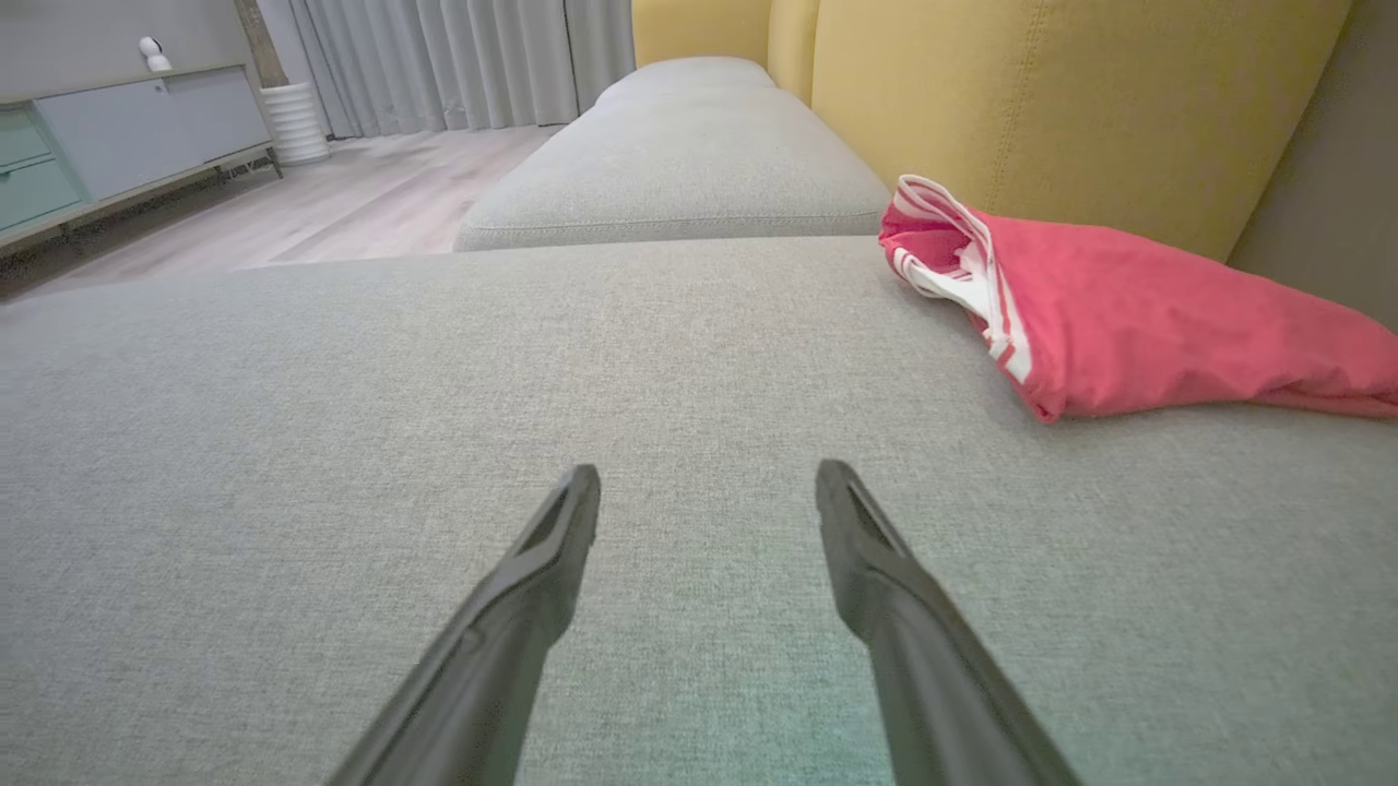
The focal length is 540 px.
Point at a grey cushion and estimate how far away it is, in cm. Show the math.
Pixel: (706, 165)
Endpoints: (511, 173), (860, 159)
Span in the image = √((860 − 511)² + (173 − 159)²) = 349 px
Actual span ≈ 48.0 cm
Depth = focal length × actual span ÷ span in the image = 540 × 48.0 ÷ 349 = 74.3 cm
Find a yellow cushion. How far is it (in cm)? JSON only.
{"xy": [1085, 110], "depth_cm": 47.3}
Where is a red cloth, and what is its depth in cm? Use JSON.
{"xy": [1128, 325], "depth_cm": 22.8}
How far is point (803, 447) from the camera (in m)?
0.21
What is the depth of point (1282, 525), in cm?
17.9
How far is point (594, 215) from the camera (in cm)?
62.1
